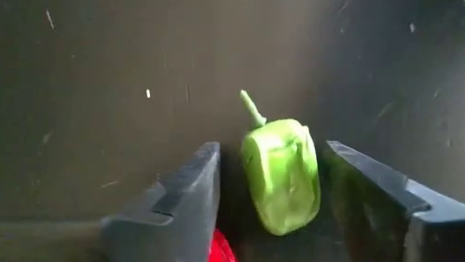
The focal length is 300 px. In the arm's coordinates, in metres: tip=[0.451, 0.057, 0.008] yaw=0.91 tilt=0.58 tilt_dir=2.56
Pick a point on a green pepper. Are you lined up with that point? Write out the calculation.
Green pepper: pixel (277, 146)
Where the gripper would land: (277, 154)
Offset right in the picture ~ -0.001 m
Offset up in the picture ~ 0.002 m
Picture right, in the arm's axes = (cos(yaw), sin(yaw)) = (cos(0.91), sin(0.91)) = (0.614, 0.790)
Picture up, in the arm's axes = (-sin(yaw), cos(yaw)) = (-0.790, 0.614)
Move = offset right * picture right + offset up * picture up = -0.001 * (0.614, 0.790) + 0.002 * (-0.790, 0.614) = (-0.002, 0.000) m
Goal = tip + move = (0.451, 0.057) + (-0.002, 0.000) = (0.449, 0.057) m
Length of the move = sqrt((-0.002)**2 + 0.000**2) = 0.002 m
Lined up (within 0.02 m)? 0.002 < 0.02, so yes
